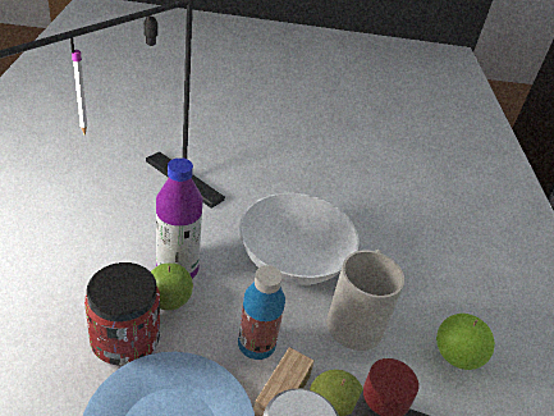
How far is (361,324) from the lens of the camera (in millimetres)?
692

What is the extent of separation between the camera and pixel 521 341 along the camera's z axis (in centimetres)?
77.2

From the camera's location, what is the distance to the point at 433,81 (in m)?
1.323

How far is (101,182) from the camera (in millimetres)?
902

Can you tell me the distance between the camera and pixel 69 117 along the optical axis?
1027 millimetres

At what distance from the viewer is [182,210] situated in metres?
0.685

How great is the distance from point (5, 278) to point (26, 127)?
0.357 metres

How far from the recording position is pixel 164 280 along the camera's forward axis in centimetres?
69.8

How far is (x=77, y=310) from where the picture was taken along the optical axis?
71.3 centimetres

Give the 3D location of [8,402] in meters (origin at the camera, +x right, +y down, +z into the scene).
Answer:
(-0.292, 0.211, 0.613)

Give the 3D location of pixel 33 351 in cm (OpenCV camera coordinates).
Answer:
(-28.6, 16.8, 66.2)

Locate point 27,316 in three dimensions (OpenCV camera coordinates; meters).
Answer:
(-0.310, 0.135, 0.696)

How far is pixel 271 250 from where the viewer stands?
32.75 inches
